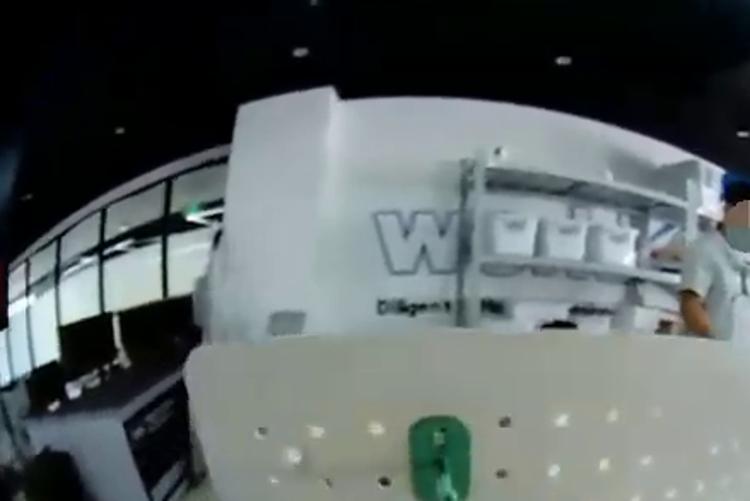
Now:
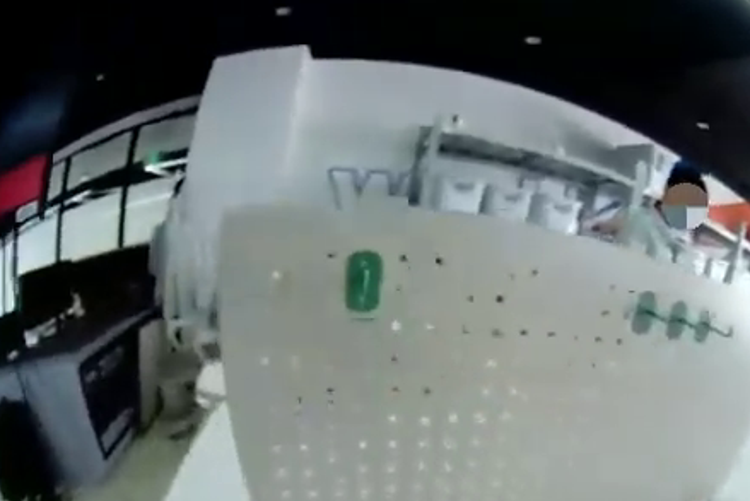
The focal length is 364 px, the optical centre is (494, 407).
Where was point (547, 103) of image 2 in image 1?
[586, 128]
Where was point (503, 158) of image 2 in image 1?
[550, 188]
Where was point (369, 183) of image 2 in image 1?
[416, 225]
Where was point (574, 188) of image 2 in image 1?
[627, 215]
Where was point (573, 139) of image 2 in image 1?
[618, 162]
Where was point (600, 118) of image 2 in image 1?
[642, 138]
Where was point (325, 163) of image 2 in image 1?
[367, 207]
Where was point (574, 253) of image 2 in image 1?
[740, 374]
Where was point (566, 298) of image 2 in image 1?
[725, 437]
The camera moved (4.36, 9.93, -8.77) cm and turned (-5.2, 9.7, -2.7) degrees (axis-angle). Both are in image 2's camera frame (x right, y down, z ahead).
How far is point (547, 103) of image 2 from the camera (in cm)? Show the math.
Same point in image 1: (586, 128)
Lens distortion: too large to triangulate
Estimated depth ≈ 216.0 cm
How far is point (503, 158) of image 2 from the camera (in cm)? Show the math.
Same point in image 1: (550, 188)
Lens distortion: too large to triangulate
Estimated depth ≈ 213.0 cm
